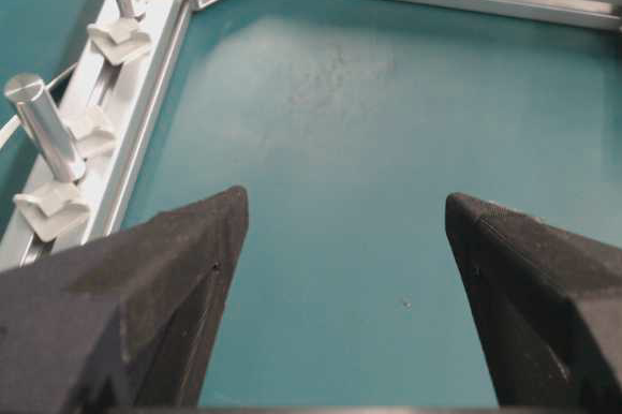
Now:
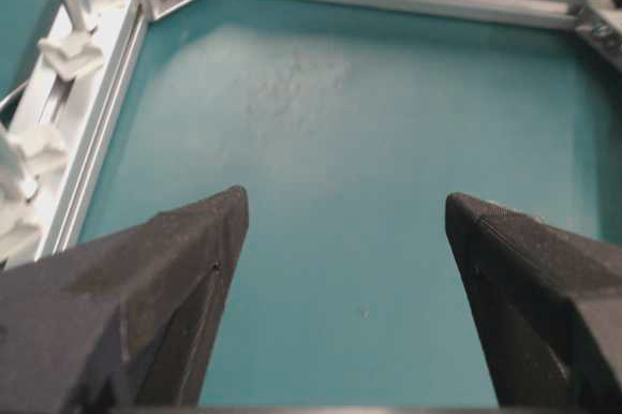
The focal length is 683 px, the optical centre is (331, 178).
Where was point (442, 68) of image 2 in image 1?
[484, 64]
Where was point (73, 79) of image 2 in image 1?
[121, 64]
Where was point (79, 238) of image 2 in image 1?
[123, 221]
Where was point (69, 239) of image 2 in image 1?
[114, 222]
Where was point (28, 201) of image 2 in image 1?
[76, 182]
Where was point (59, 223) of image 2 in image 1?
[106, 206]
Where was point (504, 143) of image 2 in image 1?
[546, 140]
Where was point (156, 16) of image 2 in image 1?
[200, 5]
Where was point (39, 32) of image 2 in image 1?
[87, 15]
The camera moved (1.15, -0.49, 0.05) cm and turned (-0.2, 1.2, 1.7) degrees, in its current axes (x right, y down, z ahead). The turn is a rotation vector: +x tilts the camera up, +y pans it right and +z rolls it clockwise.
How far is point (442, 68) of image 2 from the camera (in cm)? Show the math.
In image 1: (484, 64)
Lens distortion: small
Without the rotation = (484, 64) rotated by (0.2, -1.2, -1.7) degrees = (466, 58)
Shift in x = 466 - 442 = 24 px
Pixels from centre = 466 - 331 = 135 px
Depth = (focal length * move right - pixels from centre * move ahead) / shift = (683 * 1.15 - 135 * 0.05) / 24 = (785.45 - 6.75) / 24 = 778.7 / 24 = 32.4 cm
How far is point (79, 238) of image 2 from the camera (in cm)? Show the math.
In image 1: (123, 221)
Lens distortion: small
Without the rotation = (123, 221) rotated by (0.2, -1.2, -1.7) degrees = (109, 225)
Shift in x = 109 - 79 = 30 px
Pixels from centre = 109 - 331 = -222 px
Depth = (focal length * move right - pixels from centre * move ahead) / shift = (683 * 1.15 - (-222) * 0.05) / 30 = (785.45 - (-11.1)) / 30 = 796.55 / 30 = 26.6 cm
